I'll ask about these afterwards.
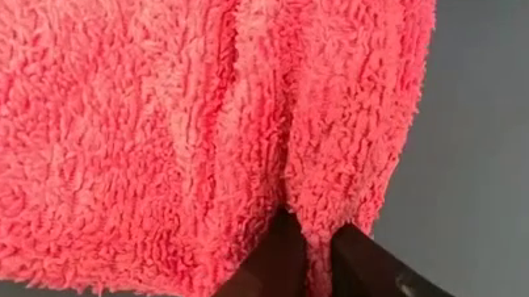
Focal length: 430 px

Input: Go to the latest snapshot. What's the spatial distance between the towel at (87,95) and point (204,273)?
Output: Somewhere around 0.055 m.
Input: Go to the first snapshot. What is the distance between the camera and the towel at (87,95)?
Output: Looks like 0.111 m.
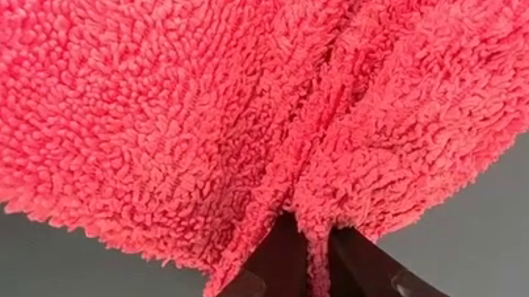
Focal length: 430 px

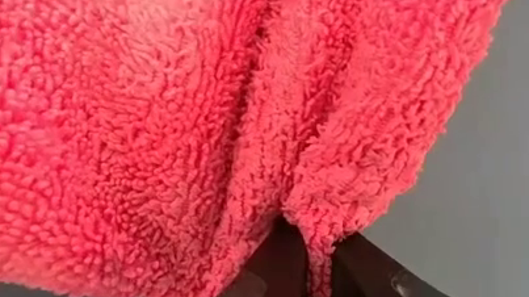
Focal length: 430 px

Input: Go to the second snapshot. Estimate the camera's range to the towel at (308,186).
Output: Maybe 0.097 m.
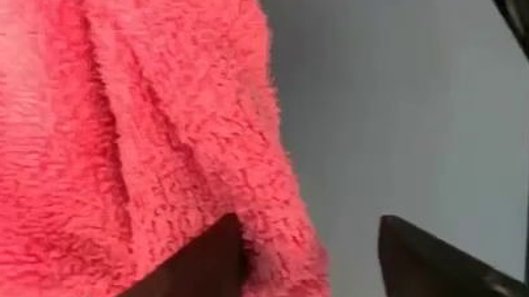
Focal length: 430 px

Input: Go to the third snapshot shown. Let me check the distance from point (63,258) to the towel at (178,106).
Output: About 0.043 m apart.
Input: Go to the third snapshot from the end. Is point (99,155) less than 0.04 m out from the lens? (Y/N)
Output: N
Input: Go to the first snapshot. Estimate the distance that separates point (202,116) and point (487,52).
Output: I get 0.073 m.
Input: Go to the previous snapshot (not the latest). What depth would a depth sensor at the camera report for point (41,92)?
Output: The depth is 0.093 m.
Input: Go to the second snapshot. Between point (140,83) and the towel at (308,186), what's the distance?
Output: About 0.044 m apart.
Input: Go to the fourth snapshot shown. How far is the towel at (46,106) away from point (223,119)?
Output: ~0.048 m
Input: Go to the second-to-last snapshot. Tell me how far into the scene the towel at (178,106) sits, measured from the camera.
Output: It's roughly 0.104 m from the lens.
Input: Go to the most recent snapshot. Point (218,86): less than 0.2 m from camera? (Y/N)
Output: Y
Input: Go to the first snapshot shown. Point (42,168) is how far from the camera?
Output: Around 0.111 m.
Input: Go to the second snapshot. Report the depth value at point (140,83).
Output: It's about 0.094 m away.
